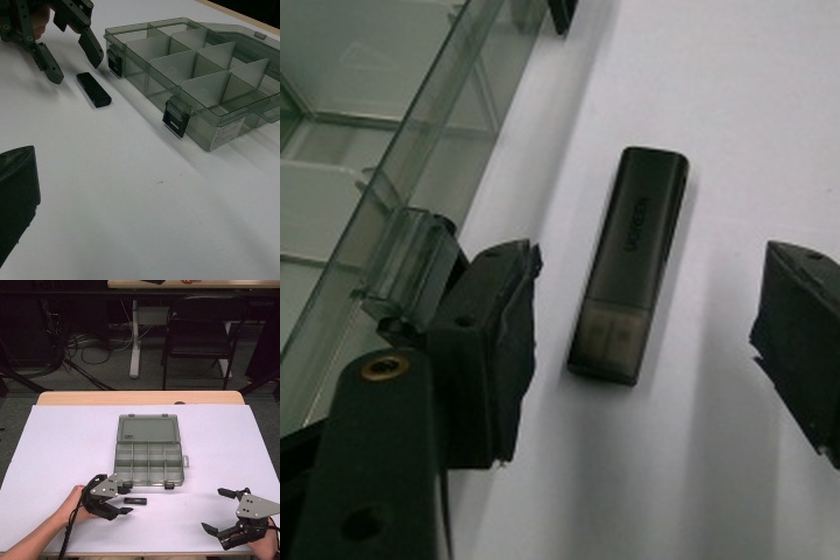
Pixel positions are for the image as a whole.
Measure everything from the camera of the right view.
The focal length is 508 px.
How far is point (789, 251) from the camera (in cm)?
9.1
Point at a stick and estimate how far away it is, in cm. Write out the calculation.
Location: (629, 265)
Opposite edges: (595, 255), (663, 273)
Apparent size = √((663 − 595)² + (273 − 255)²) = 70 px
Actual size ≈ 1.7 cm
Depth = focal length × actual size ÷ apparent size = 508 × 1.7 ÷ 70 = 12.3 cm
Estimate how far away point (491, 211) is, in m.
0.14
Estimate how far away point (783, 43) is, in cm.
16.6
